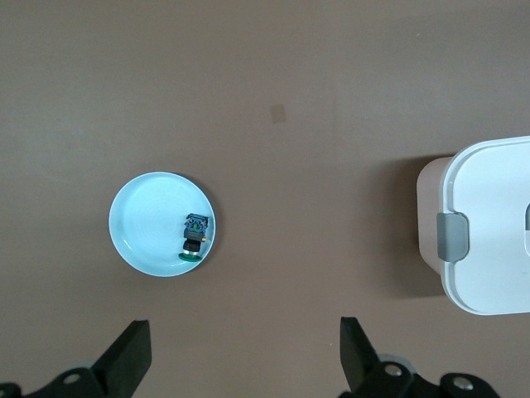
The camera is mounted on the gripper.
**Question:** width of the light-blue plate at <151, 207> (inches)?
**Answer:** Somewhere near 7.2 inches.

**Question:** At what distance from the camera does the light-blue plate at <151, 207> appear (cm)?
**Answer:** It's about 56.5 centimetres away.

